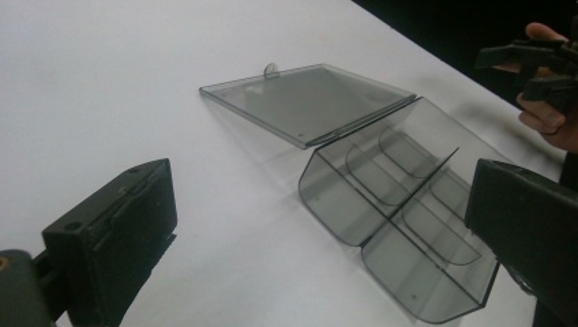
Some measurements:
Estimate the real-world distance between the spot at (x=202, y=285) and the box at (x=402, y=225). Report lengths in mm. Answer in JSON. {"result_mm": 155}
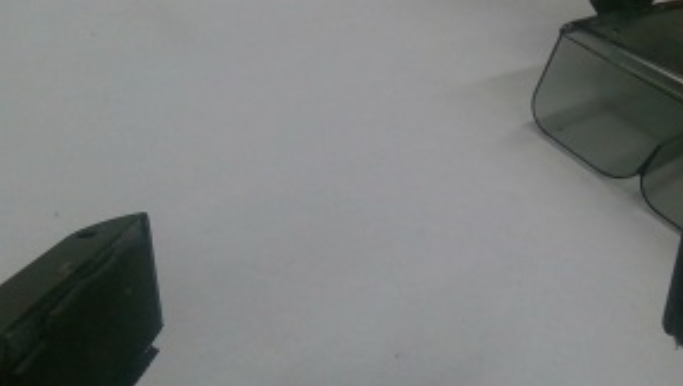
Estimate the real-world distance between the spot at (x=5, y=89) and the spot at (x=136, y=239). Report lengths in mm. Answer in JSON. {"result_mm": 160}
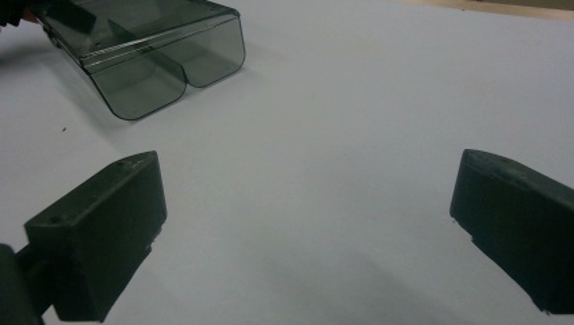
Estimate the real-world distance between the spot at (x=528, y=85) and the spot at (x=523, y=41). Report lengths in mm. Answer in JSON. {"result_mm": 81}
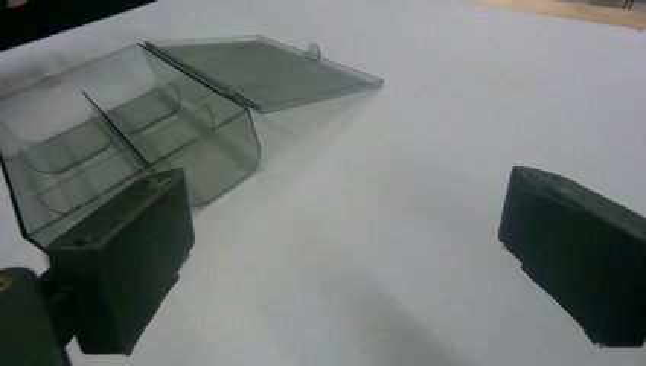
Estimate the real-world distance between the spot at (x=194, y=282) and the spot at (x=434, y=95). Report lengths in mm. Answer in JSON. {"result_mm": 215}
